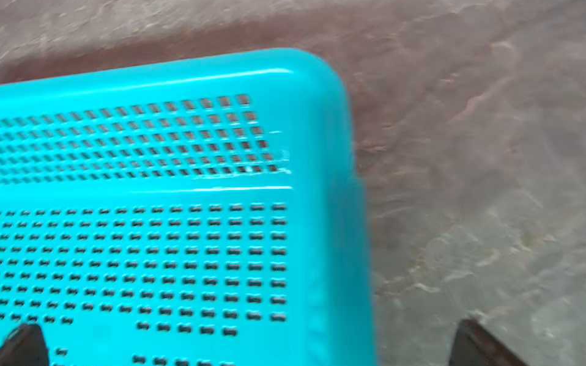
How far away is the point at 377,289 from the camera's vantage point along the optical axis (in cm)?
26.4

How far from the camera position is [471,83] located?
0.285 m

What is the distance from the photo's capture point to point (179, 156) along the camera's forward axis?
26.9 centimetres

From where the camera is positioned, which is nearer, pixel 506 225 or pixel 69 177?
pixel 506 225

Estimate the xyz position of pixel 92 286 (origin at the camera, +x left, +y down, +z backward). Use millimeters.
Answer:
(147, 69, -297)

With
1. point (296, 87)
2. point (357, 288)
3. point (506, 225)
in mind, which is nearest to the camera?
point (357, 288)

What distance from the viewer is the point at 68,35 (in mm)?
374

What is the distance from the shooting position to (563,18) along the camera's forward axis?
284 mm

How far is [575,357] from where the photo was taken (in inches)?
9.47

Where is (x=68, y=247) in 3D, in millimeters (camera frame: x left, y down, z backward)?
(175, 46, -309)

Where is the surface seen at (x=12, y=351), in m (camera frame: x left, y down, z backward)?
(0.058, 0.032, -0.083)

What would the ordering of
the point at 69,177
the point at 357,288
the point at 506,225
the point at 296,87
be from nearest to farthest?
the point at 357,288 < the point at 296,87 < the point at 506,225 < the point at 69,177

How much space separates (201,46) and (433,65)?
7.24 inches

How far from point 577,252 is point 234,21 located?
273mm

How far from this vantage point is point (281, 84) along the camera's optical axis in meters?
0.201

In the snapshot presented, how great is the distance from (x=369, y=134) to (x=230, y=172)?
99 millimetres

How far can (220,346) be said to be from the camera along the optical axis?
272 mm

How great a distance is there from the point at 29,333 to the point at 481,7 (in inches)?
12.51

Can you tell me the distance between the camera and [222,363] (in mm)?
270

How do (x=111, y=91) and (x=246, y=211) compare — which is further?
(x=246, y=211)

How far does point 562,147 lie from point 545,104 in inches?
1.04

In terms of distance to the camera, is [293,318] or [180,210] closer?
[293,318]

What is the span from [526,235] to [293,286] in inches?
5.37
